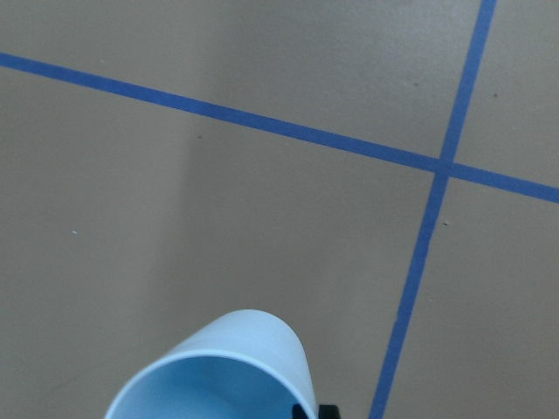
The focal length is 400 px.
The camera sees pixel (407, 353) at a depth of 11.5 in.
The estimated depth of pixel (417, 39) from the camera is 11.2 in.
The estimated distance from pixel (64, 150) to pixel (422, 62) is 10.7 in.
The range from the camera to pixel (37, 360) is 12.4 in.
